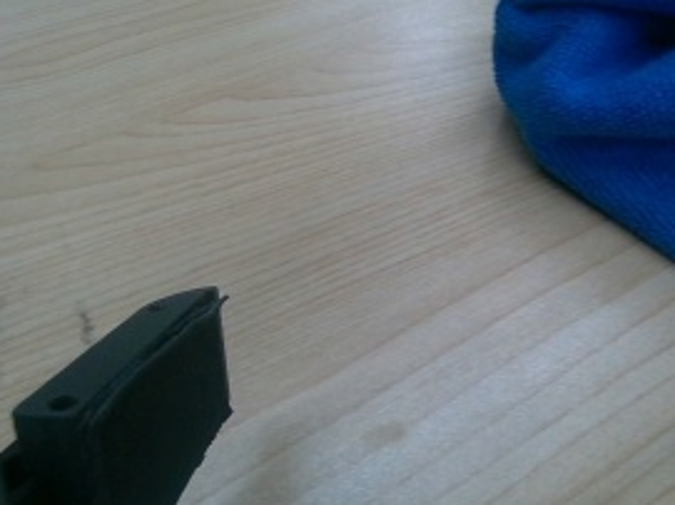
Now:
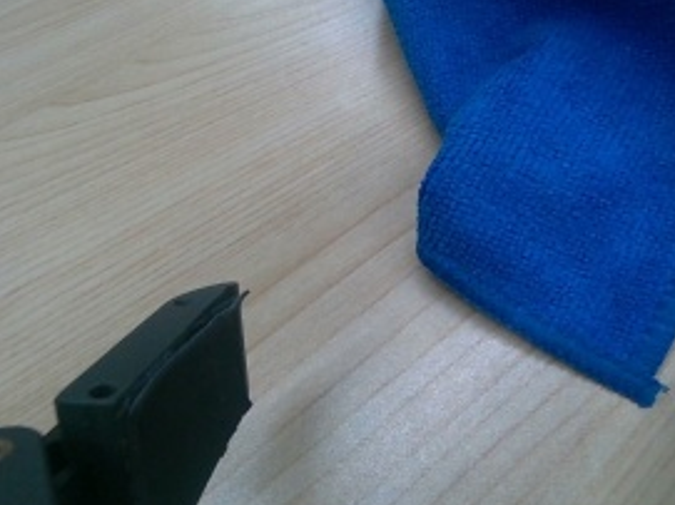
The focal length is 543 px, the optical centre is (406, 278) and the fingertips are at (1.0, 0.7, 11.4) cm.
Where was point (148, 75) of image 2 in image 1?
[322, 84]
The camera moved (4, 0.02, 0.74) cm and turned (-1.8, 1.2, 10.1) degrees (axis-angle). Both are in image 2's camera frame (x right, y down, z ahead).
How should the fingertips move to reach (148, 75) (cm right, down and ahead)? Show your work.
Same point in image 1: (322, 84)
Lens distortion: small
Without the rotation = (322, 84) rotated by (1.8, -1.2, -10.1) degrees = (275, 83)
Parallax in x = 275 − 148 = 127 px
Pixels from centre = 275 − 406 = -131 px
Depth = (focal length × move right − pixels from centre × move ahead) ÷ parallax = (543 × 4 − (-131) × 0.74) ÷ 127 = (2172 − (-96.94)) ÷ 127 = 2268.94 ÷ 127 = 17.9 cm
Right of the camera = (x − centre x) × depth ÷ focal length = (148 − 406) × 17.9 ÷ 543 = -8.5 cm
Down from the camera = (y − centre y) × depth ÷ focal length = (75 − 278) × 17.9 ÷ 543 = -6.7 cm
Offset = (right, down, depth) − fingertips = (-8.5, -6.7, 17.9) − (1.0, 0.7, 11.4) = (-9.5, -7.4, 6.5) cm
Is that point where the fingertips would close? no
